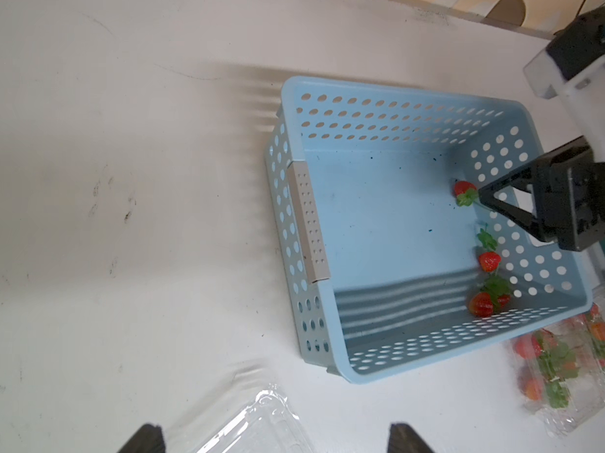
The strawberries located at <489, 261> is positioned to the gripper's right.
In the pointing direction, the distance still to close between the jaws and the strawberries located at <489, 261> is 27 cm.
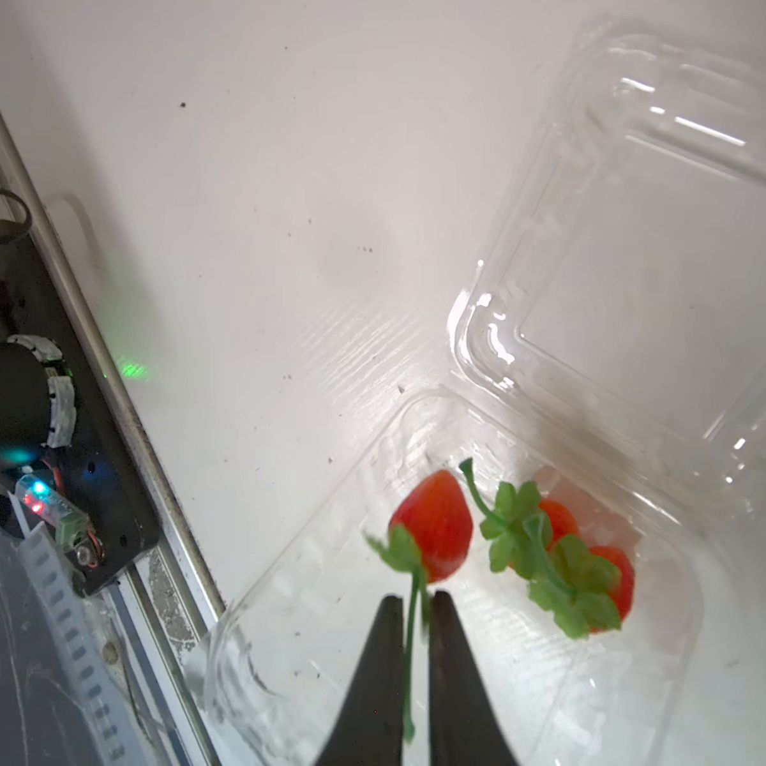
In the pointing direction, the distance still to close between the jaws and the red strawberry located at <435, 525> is 2 cm.
